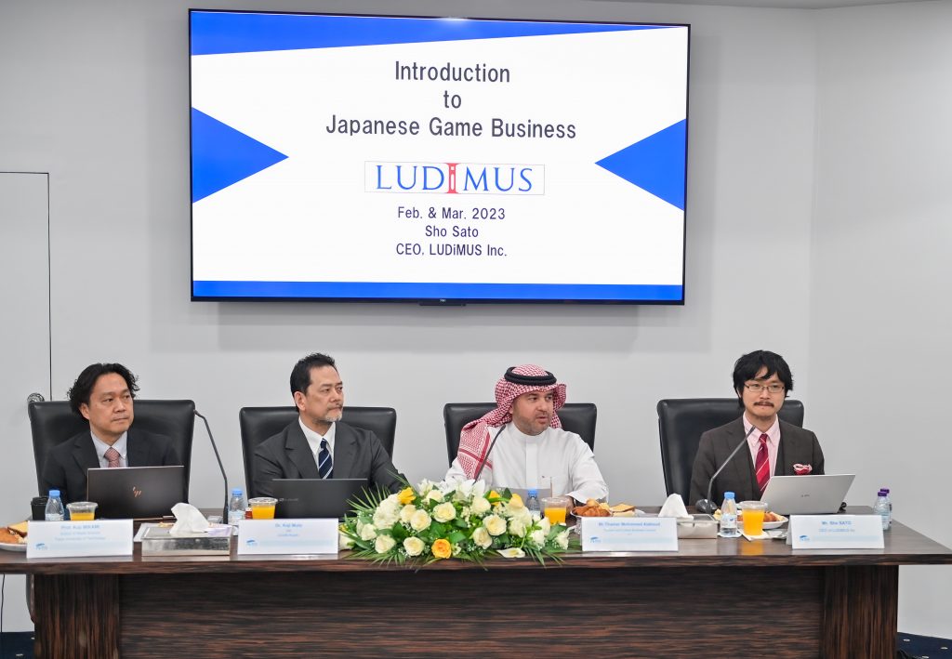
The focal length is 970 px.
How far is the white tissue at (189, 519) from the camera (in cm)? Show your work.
Edge pixels: (171, 528), (209, 528)
Real span ≈ 10.2 cm
Apparent span = 209 - 171 = 38 px
Depth = focal length * real span / apparent span = 970 * 10.2 / 38 = 260.4 cm
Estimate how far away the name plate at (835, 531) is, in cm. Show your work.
Edge pixels: (787, 532), (883, 531)
Real span ≈ 25.3 cm
Apparent span = sqrt((883 - 787)^2 + (532 - 531)^2) = 96 px
Depth = focal length * real span / apparent span = 970 * 25.3 / 96 = 255.6 cm
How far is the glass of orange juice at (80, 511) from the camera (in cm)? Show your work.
Edge pixels: (66, 508), (97, 507)
Real span ≈ 8.3 cm
Apparent span = sqrt((97 - 66)^2 + (508 - 507)^2) = 31 px
Depth = focal length * real span / apparent span = 970 * 8.3 / 31 = 259.7 cm
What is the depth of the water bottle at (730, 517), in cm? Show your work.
Edge pixels: (729, 491), (729, 538)
Real span ≈ 12.8 cm
Apparent span = 538 - 491 = 47 px
Depth = focal length * real span / apparent span = 970 * 12.8 / 47 = 264.2 cm
